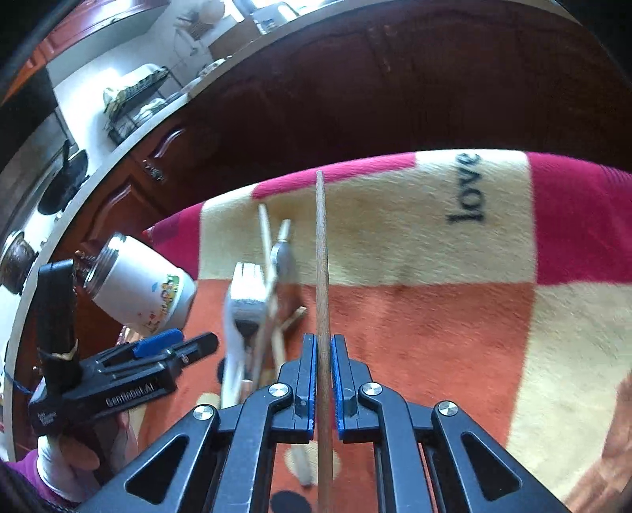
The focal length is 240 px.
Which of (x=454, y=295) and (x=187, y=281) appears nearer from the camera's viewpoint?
(x=454, y=295)

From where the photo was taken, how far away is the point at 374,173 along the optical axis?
6.55 inches

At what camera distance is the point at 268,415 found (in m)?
0.07

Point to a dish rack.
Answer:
(134, 99)

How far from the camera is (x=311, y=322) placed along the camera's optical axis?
0.18 m

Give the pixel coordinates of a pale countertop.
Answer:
[113,160]

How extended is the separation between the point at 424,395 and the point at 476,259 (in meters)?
0.09

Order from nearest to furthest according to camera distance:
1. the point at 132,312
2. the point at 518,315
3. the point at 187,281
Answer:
the point at 518,315
the point at 132,312
the point at 187,281

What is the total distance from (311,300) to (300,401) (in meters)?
0.12

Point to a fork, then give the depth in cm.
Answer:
(249, 288), 17.3 cm

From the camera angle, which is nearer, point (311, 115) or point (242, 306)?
point (242, 306)

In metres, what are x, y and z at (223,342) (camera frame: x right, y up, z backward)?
(-0.091, -0.060, -0.217)

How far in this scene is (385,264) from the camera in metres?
0.17

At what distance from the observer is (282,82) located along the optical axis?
0.64 metres

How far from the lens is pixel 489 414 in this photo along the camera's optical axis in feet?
0.32

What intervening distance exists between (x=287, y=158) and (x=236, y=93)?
0.37 meters

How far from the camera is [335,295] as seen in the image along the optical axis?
0.18 m

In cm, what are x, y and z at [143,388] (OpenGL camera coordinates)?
(-10.6, -6.5, -10.8)

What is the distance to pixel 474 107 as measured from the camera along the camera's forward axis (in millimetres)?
491

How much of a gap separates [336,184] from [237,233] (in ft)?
0.41
